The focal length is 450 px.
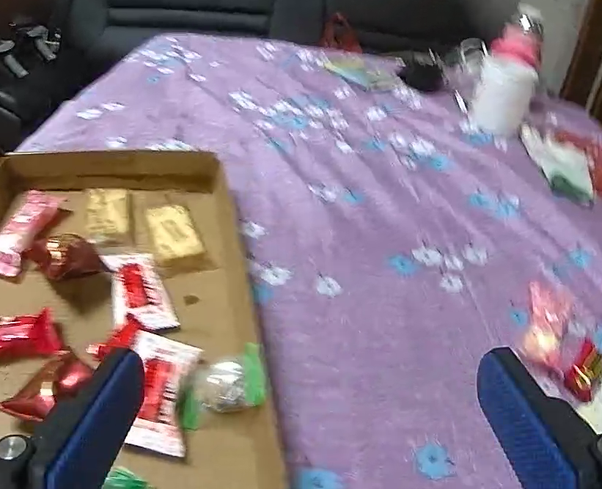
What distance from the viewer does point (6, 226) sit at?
297 mm

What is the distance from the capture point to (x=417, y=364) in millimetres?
296

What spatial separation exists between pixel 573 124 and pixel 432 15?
1.020m

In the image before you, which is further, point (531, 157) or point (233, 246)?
point (531, 157)

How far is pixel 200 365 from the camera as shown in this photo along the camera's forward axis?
10.61 inches

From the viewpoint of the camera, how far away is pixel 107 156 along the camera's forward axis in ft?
1.210

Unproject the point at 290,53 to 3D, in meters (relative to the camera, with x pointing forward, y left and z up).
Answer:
(0.756, 0.021, 0.340)

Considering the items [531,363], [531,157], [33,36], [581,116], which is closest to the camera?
[531,363]

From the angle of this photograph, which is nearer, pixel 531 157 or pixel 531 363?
pixel 531 363

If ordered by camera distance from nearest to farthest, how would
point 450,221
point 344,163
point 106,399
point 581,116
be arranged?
point 106,399 < point 450,221 < point 344,163 < point 581,116

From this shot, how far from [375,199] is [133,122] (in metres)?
0.292

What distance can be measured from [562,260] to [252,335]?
1.077ft

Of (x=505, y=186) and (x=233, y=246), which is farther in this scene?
(x=505, y=186)

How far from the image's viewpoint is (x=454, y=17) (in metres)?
1.494

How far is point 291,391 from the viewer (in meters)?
0.268

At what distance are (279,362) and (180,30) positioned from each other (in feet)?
5.003

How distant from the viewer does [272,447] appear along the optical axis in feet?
0.672

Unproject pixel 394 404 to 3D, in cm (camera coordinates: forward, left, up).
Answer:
(26.9, -5.8, -10.1)

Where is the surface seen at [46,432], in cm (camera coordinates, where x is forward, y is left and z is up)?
(7.3, 5.0, -3.7)

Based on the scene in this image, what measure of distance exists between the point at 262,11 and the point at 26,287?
57.93 inches

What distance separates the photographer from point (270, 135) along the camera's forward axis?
507 millimetres

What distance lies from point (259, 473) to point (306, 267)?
17.5cm

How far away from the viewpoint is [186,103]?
0.549m
